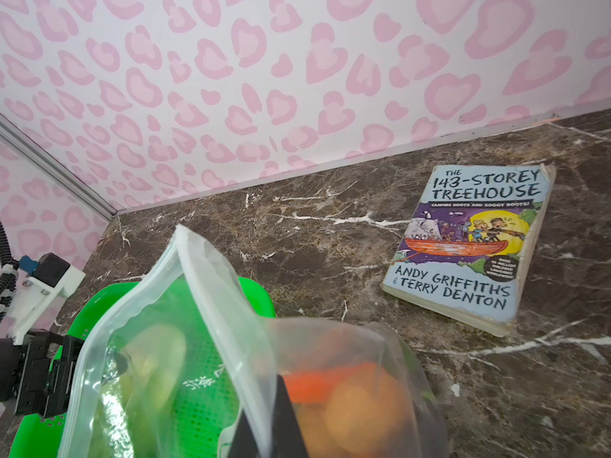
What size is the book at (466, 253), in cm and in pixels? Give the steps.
True size ≈ 20.1 cm
Edges: (443, 314), (501, 166)
Size in pixels = √((501 - 443)² + (314 - 166)²) = 159 px
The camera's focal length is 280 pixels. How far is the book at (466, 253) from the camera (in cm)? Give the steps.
Distance from the camera = focal length × true size / size in pixels = 280 × 20.1 / 159 = 35.4 cm
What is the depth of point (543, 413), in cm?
25.5
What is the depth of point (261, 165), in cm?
62.9
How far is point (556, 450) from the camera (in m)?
0.24
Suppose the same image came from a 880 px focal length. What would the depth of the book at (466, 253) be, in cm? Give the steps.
Distance from the camera = focal length × true size / size in pixels = 880 × 20.1 / 159 = 111.2 cm
